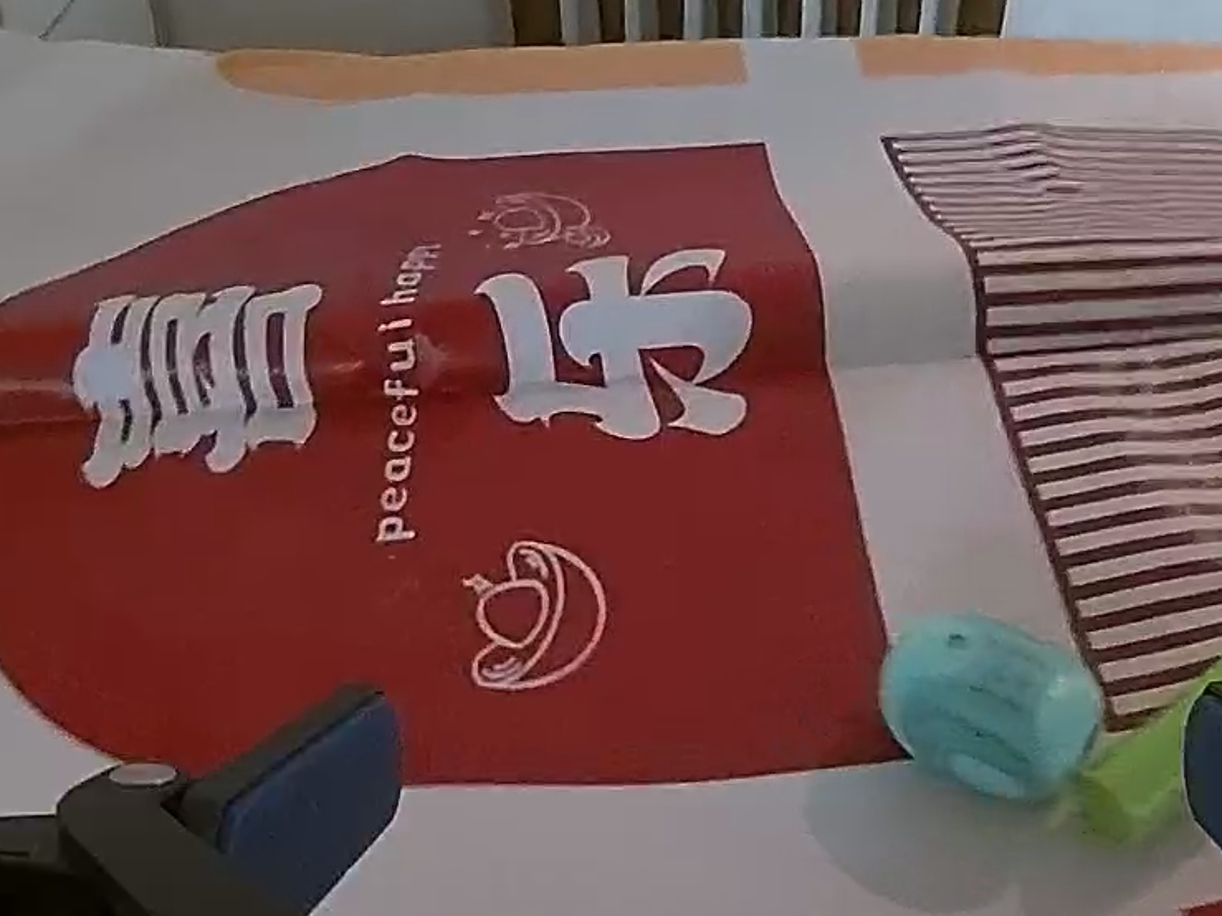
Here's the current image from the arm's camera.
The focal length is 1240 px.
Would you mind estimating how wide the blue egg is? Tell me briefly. The span of the blue egg from edge to edge is 39 mm.
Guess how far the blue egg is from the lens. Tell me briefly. The blue egg is at a depth of 204 mm.
